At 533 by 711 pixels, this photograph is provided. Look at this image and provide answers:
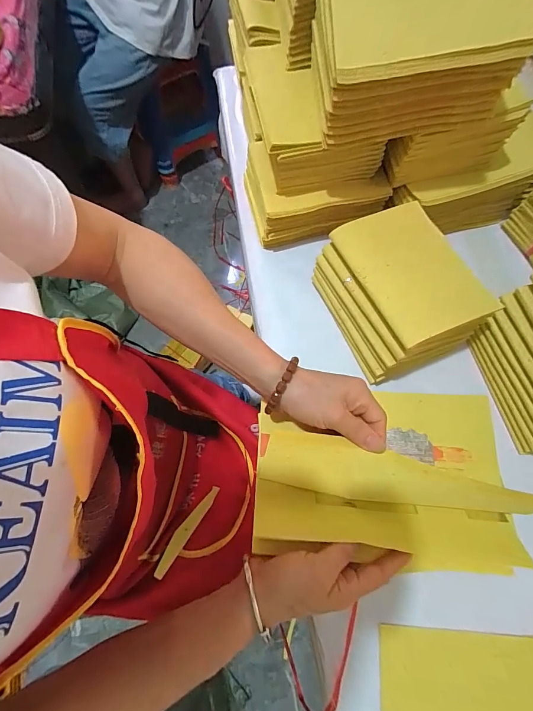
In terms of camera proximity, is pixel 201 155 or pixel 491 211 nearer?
pixel 491 211

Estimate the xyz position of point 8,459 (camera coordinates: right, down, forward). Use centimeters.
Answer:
(-12.5, 5.1, 16.0)

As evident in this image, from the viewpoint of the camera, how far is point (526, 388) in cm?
36.4

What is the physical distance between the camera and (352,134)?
347mm

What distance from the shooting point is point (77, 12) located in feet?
3.612

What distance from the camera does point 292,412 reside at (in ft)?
0.961

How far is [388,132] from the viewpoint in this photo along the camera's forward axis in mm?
348

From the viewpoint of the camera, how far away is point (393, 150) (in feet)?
1.235

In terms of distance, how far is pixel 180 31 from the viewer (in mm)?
1090

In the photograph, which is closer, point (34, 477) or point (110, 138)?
point (34, 477)

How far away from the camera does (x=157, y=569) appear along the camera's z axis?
0.396m

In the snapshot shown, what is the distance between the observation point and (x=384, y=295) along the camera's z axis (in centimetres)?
35.7

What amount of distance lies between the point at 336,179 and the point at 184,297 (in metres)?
0.253

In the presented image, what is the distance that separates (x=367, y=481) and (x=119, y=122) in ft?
4.697

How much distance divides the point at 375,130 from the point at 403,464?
320mm

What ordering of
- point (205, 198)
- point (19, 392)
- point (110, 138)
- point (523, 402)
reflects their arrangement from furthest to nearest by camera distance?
1. point (205, 198)
2. point (110, 138)
3. point (523, 402)
4. point (19, 392)

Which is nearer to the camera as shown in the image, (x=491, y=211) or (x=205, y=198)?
(x=491, y=211)

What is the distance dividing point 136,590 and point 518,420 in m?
0.478

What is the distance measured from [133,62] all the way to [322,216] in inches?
43.59

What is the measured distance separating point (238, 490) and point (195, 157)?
173.0 cm

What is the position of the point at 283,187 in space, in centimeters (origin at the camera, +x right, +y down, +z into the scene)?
(2.1, -20.1, 41.6)

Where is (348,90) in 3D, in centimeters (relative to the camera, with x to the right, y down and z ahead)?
(7.0, -22.6, 29.9)

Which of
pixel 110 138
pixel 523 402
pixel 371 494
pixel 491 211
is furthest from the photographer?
pixel 110 138
